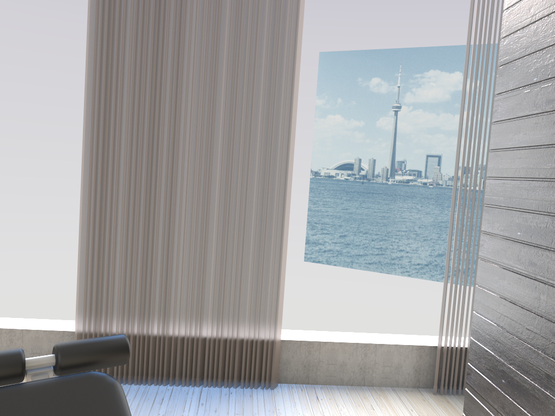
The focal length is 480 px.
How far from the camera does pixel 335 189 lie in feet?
109

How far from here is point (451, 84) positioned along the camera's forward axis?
2968cm

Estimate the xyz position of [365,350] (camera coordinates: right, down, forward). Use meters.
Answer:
(0.52, 0.84, 2.82)

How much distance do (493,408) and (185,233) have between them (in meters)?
1.69

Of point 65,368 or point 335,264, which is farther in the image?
point 335,264

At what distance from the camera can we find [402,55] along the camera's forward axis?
30870mm

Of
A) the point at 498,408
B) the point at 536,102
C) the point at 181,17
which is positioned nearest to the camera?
the point at 536,102

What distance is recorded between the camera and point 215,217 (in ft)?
8.57

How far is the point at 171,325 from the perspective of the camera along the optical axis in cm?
266

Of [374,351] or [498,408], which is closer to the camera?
[498,408]

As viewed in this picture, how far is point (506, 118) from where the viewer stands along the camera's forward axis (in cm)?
210

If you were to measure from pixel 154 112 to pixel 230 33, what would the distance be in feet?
1.91

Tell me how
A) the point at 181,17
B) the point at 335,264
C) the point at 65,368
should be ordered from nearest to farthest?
the point at 65,368
the point at 181,17
the point at 335,264

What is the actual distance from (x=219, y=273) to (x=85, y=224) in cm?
77

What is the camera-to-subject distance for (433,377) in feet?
9.40

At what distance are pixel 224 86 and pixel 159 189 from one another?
652 millimetres

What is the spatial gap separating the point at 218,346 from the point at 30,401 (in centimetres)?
164

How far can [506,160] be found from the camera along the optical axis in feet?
6.82

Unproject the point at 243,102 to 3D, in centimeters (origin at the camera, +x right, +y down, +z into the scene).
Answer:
(-18, -57, 258)

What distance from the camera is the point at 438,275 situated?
3041cm

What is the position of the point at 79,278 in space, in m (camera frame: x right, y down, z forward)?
(-1.06, 0.38, 2.58)

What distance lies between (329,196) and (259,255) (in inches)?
1217
